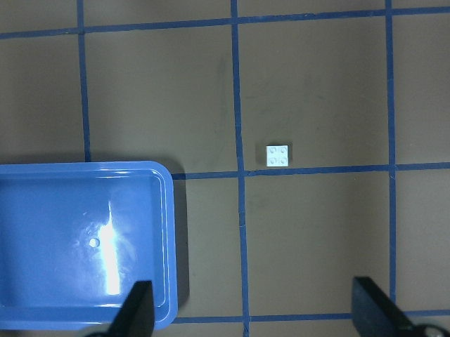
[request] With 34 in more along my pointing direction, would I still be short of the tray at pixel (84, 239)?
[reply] no
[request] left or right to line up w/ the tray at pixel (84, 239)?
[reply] left
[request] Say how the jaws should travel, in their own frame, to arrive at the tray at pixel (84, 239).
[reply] left 9.6 in, down 3.9 in and forward 14.3 in
